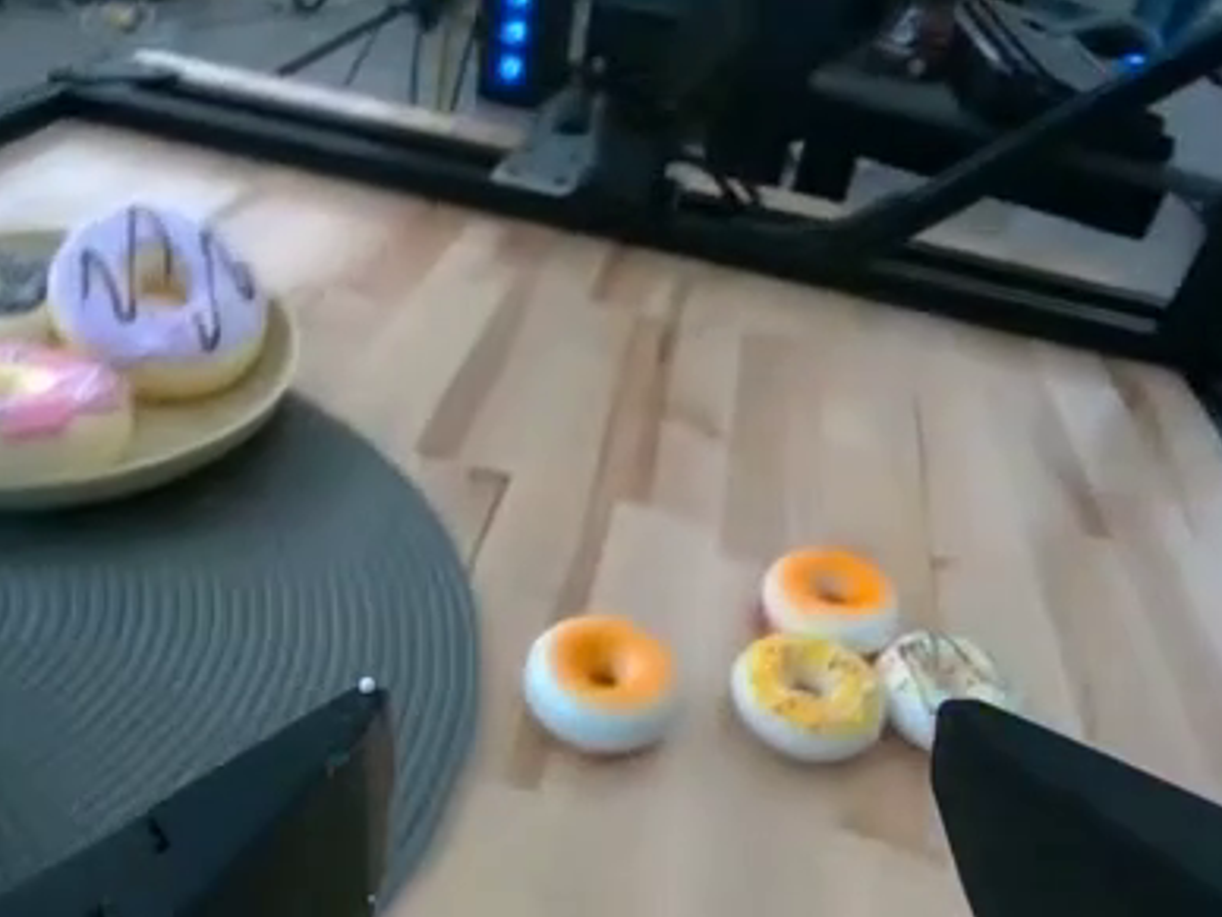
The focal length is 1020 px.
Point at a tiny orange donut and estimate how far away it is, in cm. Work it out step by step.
Location: (833, 597)
Endpoints: (767, 579), (895, 613)
Apparent size = sqrt((895 - 767)^2 + (613 - 579)^2) = 132 px
Real size ≈ 4.6 cm
Depth = focal length * real size / apparent size = 1020 * 4.6 / 132 = 35.5 cm
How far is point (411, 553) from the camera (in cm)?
36.5
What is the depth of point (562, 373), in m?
0.493
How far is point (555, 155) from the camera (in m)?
0.665
